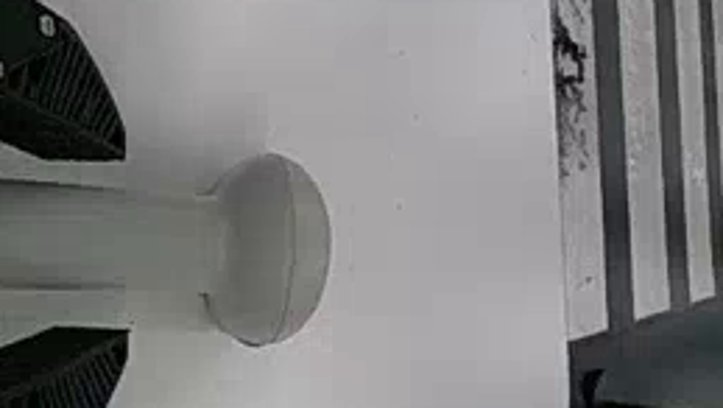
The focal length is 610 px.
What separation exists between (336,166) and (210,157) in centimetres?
7.7

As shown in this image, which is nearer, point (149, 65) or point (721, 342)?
point (149, 65)

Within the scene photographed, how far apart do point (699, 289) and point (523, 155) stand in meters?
3.767

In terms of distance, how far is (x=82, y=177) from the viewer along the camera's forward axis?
216 mm

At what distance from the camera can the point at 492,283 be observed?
422mm

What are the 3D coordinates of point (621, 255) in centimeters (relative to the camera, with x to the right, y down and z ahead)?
(115.2, 23.5, 275.7)

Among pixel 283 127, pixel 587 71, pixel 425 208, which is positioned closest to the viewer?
pixel 283 127

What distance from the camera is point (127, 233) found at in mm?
160

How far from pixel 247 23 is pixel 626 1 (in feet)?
10.459

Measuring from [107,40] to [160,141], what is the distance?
42mm

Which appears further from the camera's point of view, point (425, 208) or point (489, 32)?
point (489, 32)

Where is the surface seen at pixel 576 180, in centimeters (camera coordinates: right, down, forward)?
(84.2, -8.9, 244.9)

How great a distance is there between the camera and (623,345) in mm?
2724

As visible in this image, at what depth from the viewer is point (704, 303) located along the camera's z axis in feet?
12.390

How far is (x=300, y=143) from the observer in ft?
0.978

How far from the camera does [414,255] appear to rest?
14.16 inches

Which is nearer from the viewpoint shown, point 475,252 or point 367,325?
point 367,325

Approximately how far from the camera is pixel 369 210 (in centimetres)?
33.3

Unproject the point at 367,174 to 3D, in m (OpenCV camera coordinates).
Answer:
(0.003, -0.016, 0.334)

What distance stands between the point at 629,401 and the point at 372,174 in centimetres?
281.2

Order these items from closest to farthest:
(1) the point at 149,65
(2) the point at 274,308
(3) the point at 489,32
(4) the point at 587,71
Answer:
(2) the point at 274,308 < (1) the point at 149,65 < (3) the point at 489,32 < (4) the point at 587,71

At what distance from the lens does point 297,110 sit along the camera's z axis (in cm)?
29.9
